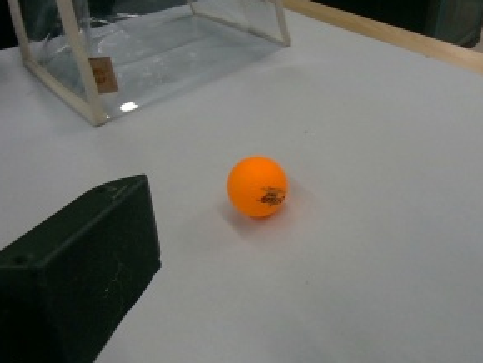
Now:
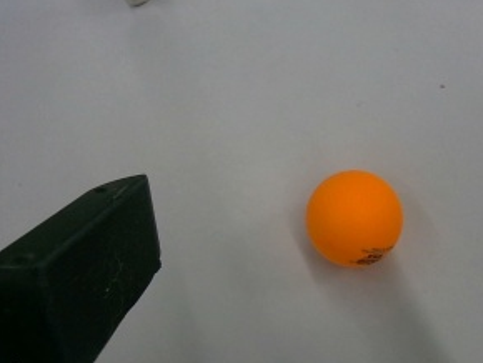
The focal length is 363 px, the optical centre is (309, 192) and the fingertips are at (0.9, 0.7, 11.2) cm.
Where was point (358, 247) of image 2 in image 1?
[259, 187]
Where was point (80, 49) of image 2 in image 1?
[56, 152]
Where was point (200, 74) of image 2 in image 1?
[147, 151]
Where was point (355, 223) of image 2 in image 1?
[255, 175]
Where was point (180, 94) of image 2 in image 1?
[133, 162]
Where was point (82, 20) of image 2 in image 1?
[57, 138]
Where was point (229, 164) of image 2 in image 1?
[171, 190]
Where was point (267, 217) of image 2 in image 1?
[202, 211]
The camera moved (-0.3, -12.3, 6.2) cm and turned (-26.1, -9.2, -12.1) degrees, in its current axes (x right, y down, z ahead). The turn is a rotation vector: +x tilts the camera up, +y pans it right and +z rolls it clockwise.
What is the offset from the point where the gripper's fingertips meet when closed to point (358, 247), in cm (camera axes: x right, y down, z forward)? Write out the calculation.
In image 1: (259, 187)
Lens distortion: small
Without the rotation = (259, 187) rotated by (26.1, 9.2, 12.1) degrees = (337, 4)
Shift in y = 4 - 247 = -243 px
Pixels from centre = 4 - 192 = -188 px
Depth = (focal length * move down - pixels from centre * move ahead) / shift = (363 * (-12.3) - (-188) * 6.2) / (-243) = (-4464.9 - (-1165.6)) / (-243) = -3299.3 / (-243) = 13.6 cm
Right of the camera = (x - centre x) * depth / focal length = (358 - 309) * 13.6 / 363 = 1.8 cm
Down from the camera = (y - centre y) * depth / focal length = (247 - 192) * 13.6 / 363 = 2.1 cm
From the fingertips = (right, down, depth) - fingertips = (1.8, 2.1, 13.6) - (0.9, 0.7, 11.2) = (0.9, 1.4, 2.4) cm
Would the fingertips close on that exact spot? no
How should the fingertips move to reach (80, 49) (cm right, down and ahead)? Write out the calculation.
In image 1: (56, 152)
Lens distortion: small
Without the rotation = (56, 152) rotated by (26.1, 9.2, 12.1) degrees = (128, -79)
Shift in y = -79 - 49 = -128 px
Pixels from centre = -79 - 192 = -271 px
Depth = (focal length * move down - pixels from centre * move ahead) / shift = (363 * (-12.3) - (-271) * 6.2) / (-128) = (-4464.9 - (-1680.2)) / (-128) = -2784.7 / (-128) = 21.8 cm
Right of the camera: about -13.9 cm
Down from the camera: about -8.7 cm
From the fingertips = (right, down, depth) - fingertips = (-13.9, -8.7, 21.8) - (0.9, 0.7, 11.2) = (-14.8, -9.4, 10.6) cm
Would the fingertips close on that exact spot? no
